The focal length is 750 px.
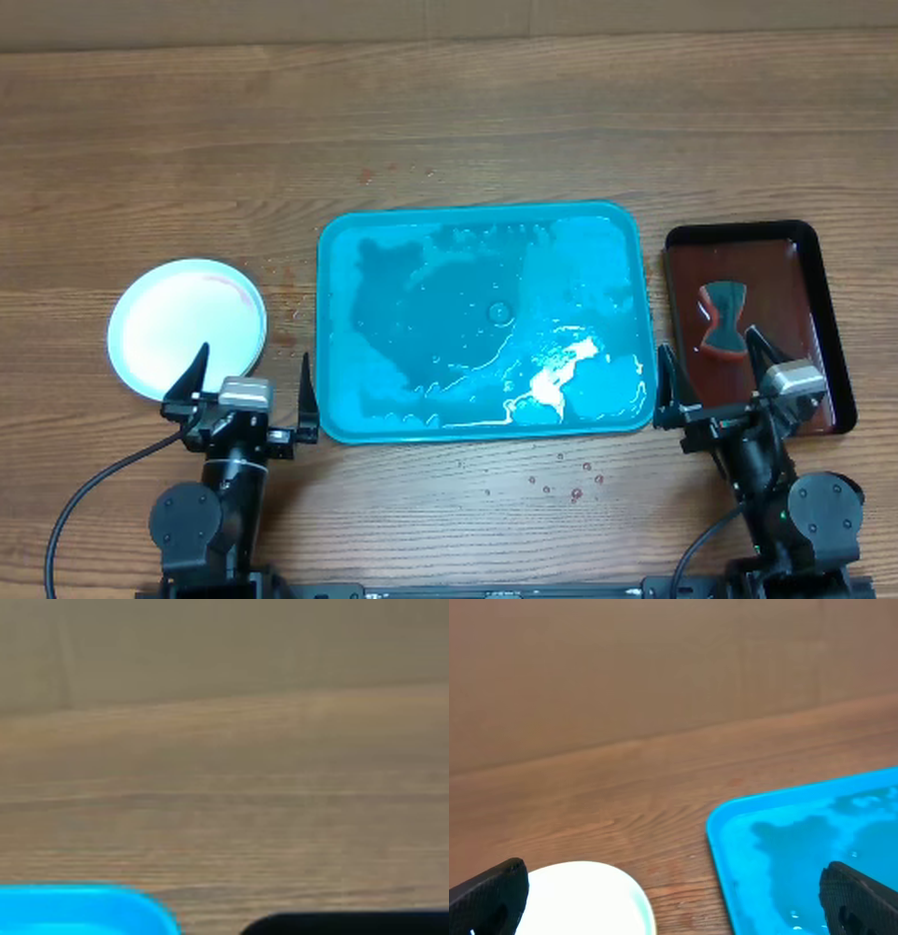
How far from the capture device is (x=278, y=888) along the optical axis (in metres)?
0.413

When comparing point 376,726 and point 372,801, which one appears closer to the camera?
point 372,801

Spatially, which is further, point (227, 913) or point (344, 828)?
point (344, 828)

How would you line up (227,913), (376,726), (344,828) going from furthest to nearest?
(376,726)
(344,828)
(227,913)

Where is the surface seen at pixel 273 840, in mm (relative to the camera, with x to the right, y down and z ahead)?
(26, 42, 453)

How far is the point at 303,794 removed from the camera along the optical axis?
0.495m

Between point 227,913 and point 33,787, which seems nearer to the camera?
point 227,913

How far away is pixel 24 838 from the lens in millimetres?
466

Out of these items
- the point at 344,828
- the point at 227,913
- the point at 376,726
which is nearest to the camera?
the point at 227,913

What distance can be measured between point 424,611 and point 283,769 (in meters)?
0.182

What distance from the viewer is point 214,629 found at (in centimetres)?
61.3

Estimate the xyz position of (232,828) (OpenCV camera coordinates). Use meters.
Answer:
(0.003, 0.037, 0.464)

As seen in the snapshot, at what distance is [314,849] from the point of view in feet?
1.449

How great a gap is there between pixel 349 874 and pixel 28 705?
0.344 metres

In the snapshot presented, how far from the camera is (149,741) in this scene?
0.575 metres

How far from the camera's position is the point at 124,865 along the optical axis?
1.426 ft

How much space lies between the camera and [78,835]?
466 mm

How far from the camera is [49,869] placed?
0.435 m

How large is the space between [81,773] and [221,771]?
100mm

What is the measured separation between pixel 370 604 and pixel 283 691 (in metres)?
0.094

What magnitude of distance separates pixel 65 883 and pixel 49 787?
143 millimetres

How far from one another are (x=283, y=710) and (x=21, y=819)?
22.9 centimetres

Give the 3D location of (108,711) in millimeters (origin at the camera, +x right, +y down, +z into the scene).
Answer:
(-98, -47, 628)
